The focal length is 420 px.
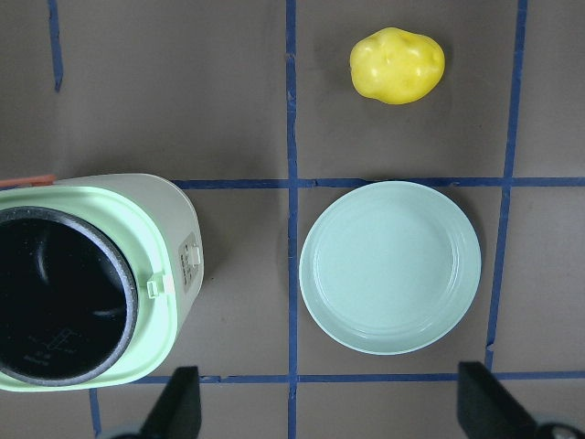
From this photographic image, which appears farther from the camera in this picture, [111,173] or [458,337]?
[458,337]

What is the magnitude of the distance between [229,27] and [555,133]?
0.368m

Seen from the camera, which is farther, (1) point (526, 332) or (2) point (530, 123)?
(1) point (526, 332)

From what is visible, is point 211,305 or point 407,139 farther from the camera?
point 211,305

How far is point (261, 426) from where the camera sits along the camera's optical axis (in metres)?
0.533

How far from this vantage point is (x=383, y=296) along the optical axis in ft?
1.606

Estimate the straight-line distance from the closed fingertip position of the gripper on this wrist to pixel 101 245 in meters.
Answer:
0.200

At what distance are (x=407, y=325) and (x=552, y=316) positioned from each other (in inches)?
7.01

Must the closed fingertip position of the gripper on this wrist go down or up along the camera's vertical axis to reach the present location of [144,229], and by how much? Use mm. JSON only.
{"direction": "up", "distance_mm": 51}

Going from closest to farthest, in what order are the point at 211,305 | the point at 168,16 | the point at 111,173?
the point at 168,16
the point at 111,173
the point at 211,305

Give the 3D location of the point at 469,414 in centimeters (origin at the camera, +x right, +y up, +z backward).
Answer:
(5.6, -6.5, -13.8)

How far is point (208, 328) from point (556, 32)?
1.651 feet

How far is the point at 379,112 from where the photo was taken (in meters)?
0.455

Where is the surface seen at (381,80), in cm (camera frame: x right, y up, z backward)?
(8.0, 13.1, -40.6)

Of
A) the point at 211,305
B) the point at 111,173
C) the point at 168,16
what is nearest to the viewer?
the point at 168,16

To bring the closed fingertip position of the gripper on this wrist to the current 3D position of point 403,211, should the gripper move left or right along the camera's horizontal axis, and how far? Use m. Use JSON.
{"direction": "right", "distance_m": 0.106}

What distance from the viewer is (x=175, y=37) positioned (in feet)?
1.439

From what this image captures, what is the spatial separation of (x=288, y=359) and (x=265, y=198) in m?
0.201

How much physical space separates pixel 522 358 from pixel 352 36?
1.407ft

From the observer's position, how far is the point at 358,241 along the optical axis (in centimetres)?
47.5

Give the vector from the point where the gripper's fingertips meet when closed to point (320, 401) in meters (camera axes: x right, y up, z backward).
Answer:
(0.017, -0.171, -0.367)

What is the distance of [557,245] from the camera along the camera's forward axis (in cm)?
48.7

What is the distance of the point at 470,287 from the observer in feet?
1.569

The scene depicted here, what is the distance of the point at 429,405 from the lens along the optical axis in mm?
529

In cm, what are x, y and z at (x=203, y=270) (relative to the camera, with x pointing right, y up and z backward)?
(-10.2, -5.8, -45.7)

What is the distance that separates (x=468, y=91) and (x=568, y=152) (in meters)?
0.133

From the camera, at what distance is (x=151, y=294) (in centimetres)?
31.0
